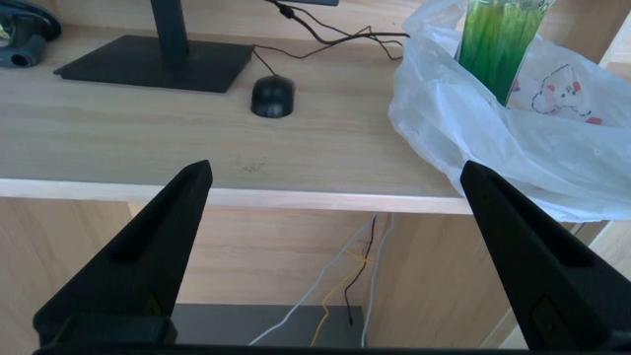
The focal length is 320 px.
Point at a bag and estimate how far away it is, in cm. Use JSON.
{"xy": [533, 117], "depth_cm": 22.8}
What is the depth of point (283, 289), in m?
1.10
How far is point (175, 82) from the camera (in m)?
0.42
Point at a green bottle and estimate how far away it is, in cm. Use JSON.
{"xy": [501, 39], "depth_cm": 27.5}
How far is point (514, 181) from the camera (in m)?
0.24
